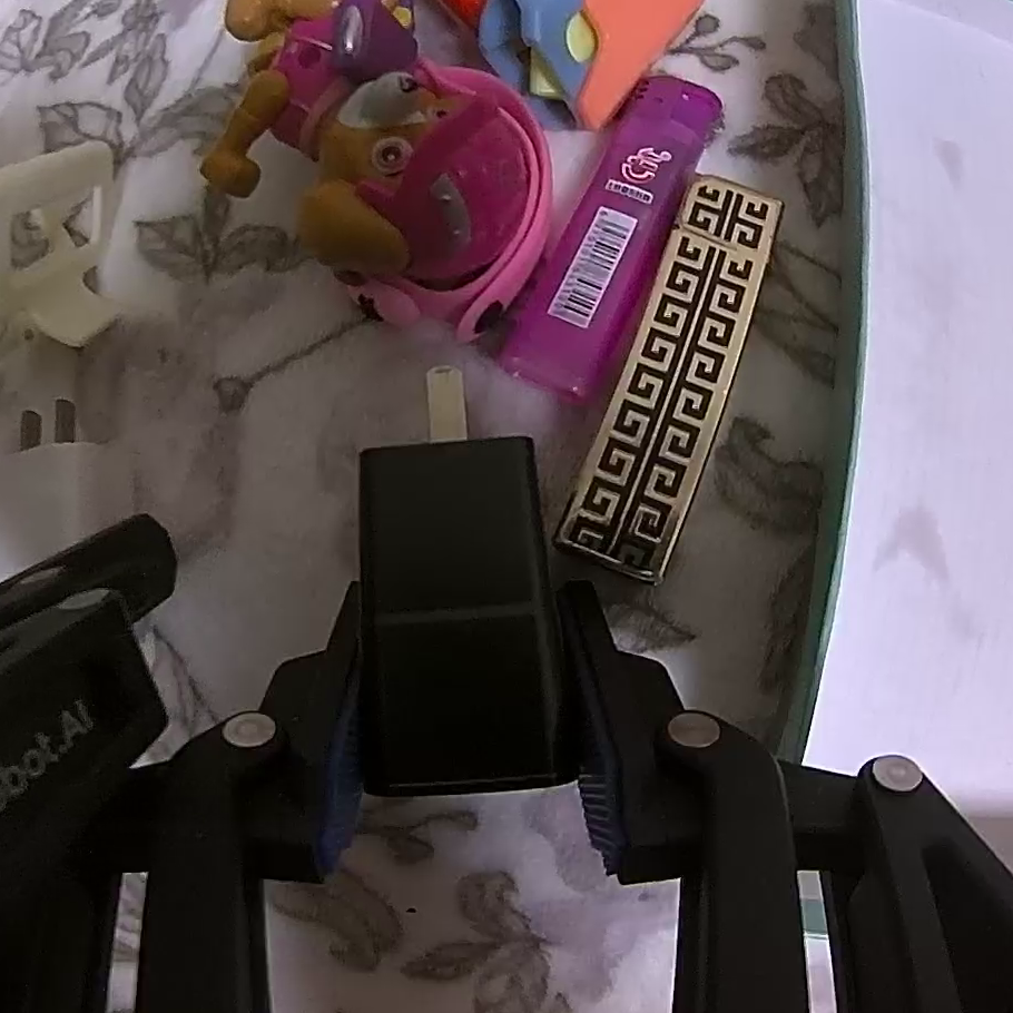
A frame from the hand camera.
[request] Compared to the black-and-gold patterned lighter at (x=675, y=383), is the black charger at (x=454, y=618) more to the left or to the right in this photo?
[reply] left
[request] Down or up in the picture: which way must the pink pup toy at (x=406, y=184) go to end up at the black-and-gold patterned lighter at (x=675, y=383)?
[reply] down
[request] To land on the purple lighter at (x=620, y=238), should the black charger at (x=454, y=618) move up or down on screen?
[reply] up
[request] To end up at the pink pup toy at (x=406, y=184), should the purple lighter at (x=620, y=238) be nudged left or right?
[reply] left
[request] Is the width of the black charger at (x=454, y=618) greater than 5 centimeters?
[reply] no
